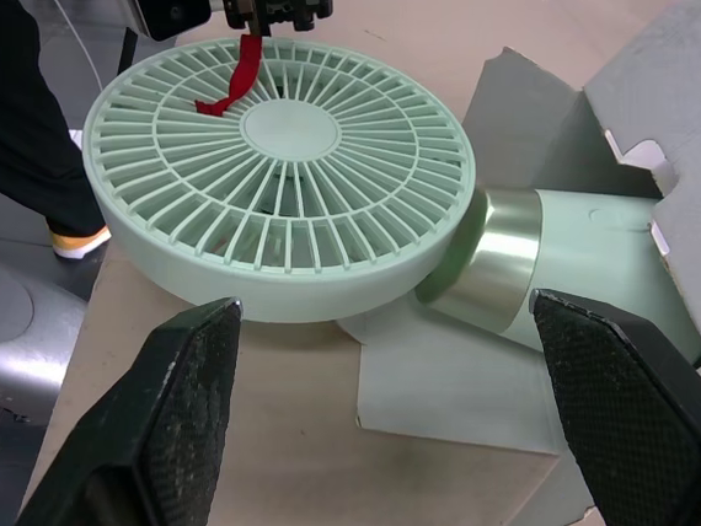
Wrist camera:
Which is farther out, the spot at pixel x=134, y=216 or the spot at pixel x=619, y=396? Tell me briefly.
The farther one is the spot at pixel x=134, y=216.
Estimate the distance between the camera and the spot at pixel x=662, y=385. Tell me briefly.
I'd say 0.064 m.
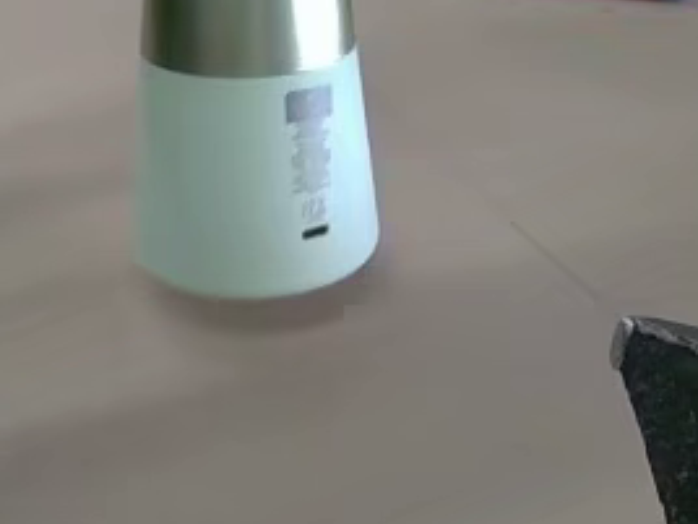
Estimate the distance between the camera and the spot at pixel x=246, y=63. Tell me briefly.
I'd say 0.287 m.
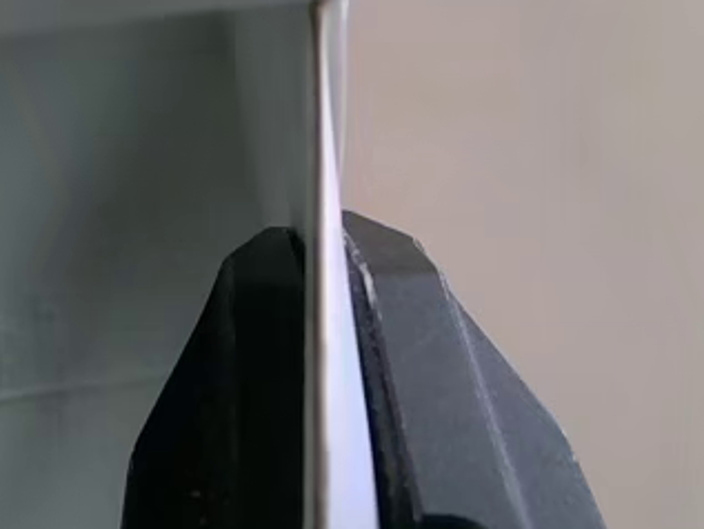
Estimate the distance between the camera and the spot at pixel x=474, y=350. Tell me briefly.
I'd say 0.072 m.
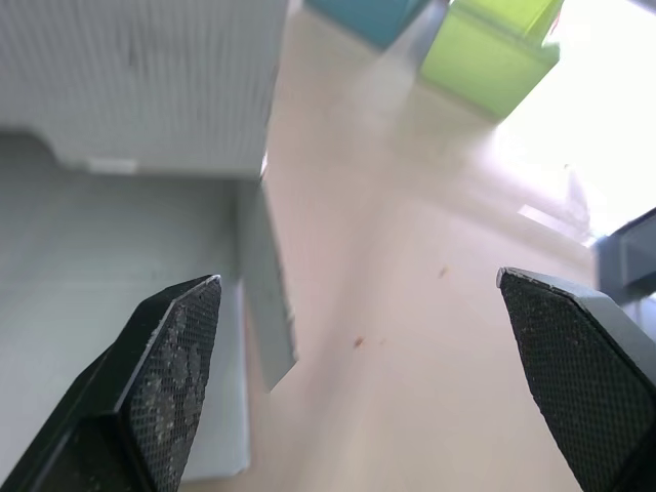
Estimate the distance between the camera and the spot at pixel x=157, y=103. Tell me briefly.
I'd say 0.094 m.
